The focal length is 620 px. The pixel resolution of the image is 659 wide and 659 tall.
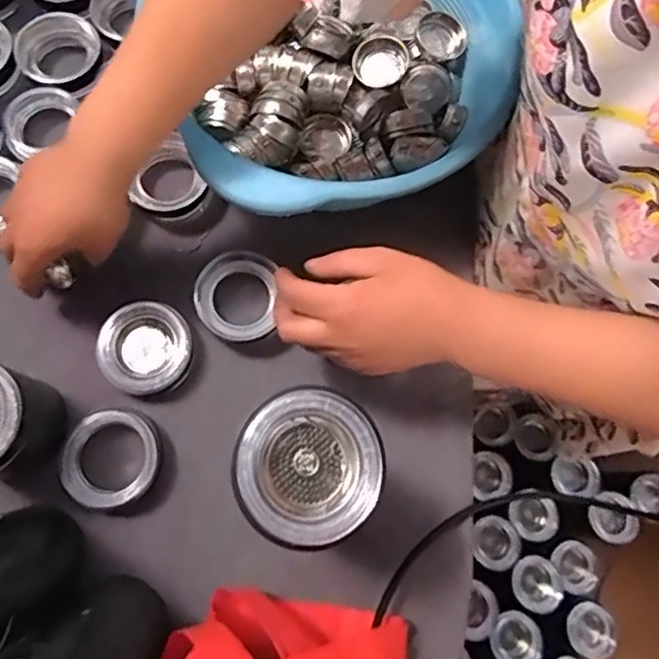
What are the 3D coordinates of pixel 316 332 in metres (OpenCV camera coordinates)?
(-0.009, -0.002, 0.384)

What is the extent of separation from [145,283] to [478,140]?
0.905 ft

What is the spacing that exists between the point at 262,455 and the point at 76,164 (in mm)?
207

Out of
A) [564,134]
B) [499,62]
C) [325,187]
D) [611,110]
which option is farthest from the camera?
[499,62]

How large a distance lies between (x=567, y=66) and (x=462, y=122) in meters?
0.241

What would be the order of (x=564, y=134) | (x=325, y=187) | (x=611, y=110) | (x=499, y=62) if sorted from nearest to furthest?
(x=611, y=110) → (x=564, y=134) → (x=325, y=187) → (x=499, y=62)

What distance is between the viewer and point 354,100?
498 millimetres

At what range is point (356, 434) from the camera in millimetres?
292

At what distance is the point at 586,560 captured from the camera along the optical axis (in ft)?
2.956

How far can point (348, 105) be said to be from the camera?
49.9cm

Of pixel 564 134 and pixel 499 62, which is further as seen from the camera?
pixel 499 62

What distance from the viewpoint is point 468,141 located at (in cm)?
42.0

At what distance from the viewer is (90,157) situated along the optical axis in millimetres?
350

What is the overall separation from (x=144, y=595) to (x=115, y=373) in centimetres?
14.5

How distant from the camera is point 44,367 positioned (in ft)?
1.816

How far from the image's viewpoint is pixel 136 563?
0.449 m

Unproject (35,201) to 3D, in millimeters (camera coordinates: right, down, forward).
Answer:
(-186, -83, 379)

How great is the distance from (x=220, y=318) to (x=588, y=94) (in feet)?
1.009

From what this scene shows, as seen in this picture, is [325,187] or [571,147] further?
[325,187]

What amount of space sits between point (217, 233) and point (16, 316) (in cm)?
20.4

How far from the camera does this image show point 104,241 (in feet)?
1.316

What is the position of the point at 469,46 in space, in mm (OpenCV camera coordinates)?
(117, -239, 494)

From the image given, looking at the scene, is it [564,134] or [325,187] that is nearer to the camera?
[564,134]
